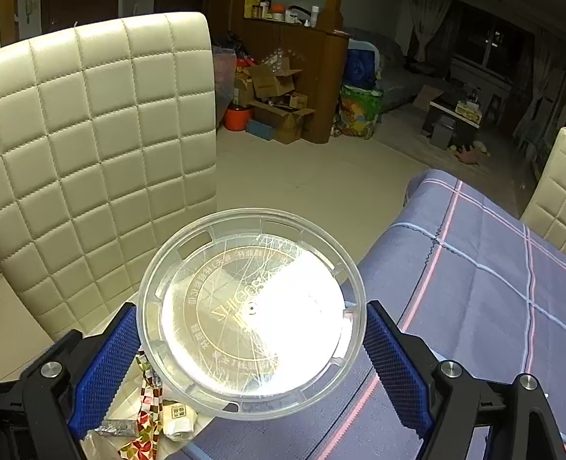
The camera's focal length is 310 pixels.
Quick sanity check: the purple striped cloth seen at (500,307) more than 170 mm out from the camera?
Yes.
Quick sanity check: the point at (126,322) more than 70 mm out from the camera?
Yes.
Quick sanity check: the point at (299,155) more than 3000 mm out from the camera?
No.
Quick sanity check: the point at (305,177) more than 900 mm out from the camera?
Yes.
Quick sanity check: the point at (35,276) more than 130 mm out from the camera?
Yes.
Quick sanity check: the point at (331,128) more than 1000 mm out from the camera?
Yes.
